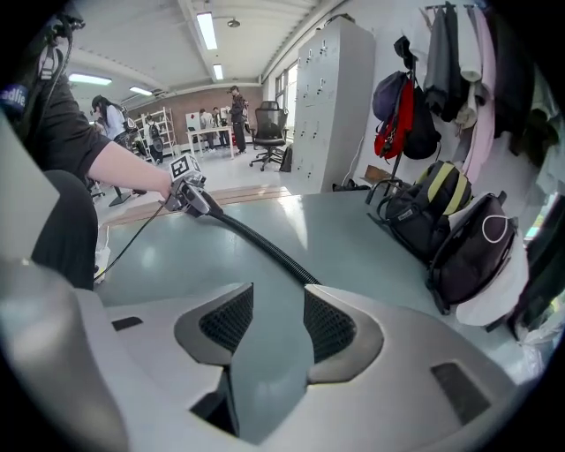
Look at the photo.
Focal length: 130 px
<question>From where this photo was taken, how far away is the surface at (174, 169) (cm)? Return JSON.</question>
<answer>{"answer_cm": 29.3}</answer>
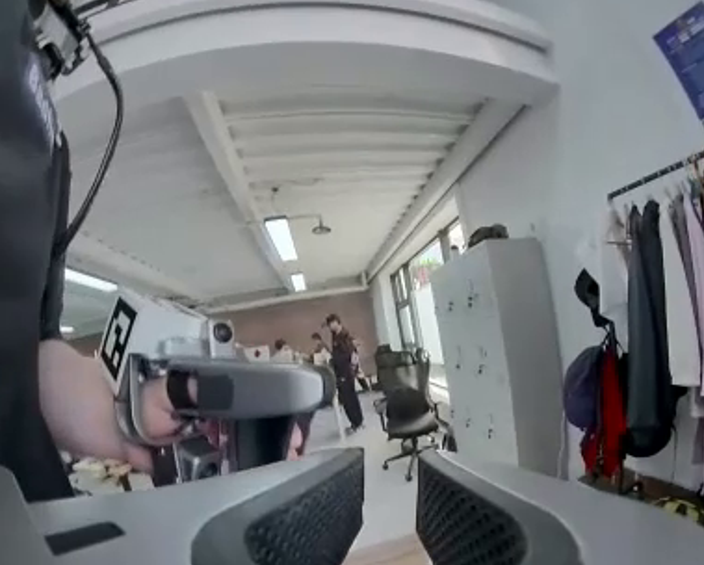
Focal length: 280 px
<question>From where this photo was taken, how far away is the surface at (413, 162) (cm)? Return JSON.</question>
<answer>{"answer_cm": 257.2}</answer>
